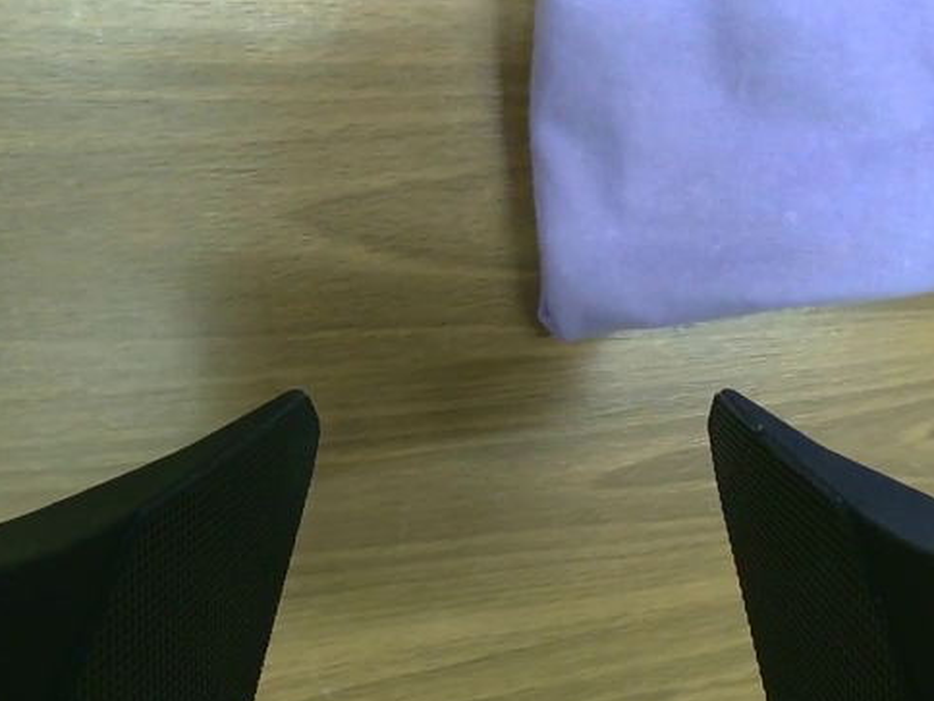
Which way to the lavender cloth at (840, 70) from the tool tip, left or right? Return JSON. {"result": "right"}
how far is the lavender cloth at (840, 70) in front of gripper along the direction its pointing
(Unit: millimeters) Return JSON. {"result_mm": 60}
